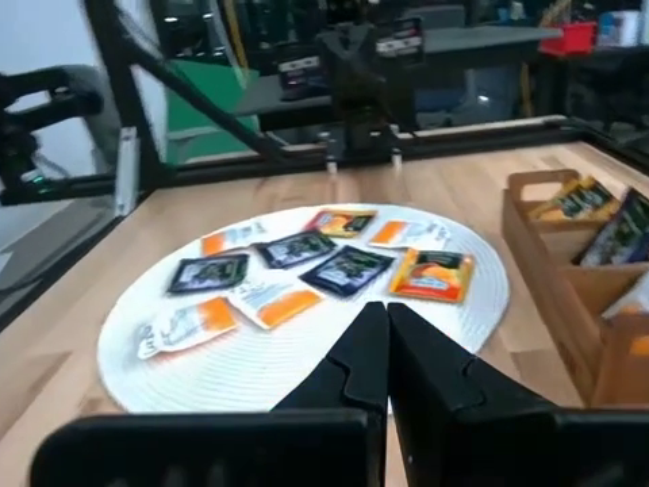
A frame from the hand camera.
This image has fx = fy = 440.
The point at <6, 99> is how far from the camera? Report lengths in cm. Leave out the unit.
71.5
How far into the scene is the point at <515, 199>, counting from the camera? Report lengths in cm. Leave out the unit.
42.5
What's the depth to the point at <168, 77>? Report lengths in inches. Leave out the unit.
28.0
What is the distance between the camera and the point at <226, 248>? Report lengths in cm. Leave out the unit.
51.8
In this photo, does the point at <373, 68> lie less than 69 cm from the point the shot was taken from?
Yes
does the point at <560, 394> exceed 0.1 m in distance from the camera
Yes
